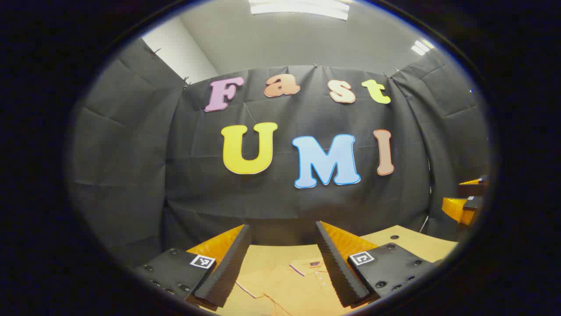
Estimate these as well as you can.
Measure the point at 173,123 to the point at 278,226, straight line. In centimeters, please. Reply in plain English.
As the crow flies, the point at 173,123 to the point at 278,226 is 113.9 cm.

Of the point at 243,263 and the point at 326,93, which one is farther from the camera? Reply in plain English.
Of the pair the point at 326,93 and the point at 243,263, the one farther out is the point at 326,93.

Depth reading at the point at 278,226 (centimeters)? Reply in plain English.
From where the picture was taken, the point at 278,226 is about 68.4 cm away.

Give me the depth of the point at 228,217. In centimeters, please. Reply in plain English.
The distance from the camera to the point at 228,217 is 72.2 cm.

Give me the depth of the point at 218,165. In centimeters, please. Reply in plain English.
From the lens, the point at 218,165 is about 76.8 cm away.

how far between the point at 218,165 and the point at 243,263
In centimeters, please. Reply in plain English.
The real-world distance between the point at 218,165 and the point at 243,263 is approximately 62.0 cm.

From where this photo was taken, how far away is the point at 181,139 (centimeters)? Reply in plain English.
The point at 181,139 is at a depth of 81.9 cm.

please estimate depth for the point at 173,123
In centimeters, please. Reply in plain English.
Along the camera's viewing axis, the point at 173,123 is 84.6 cm out.

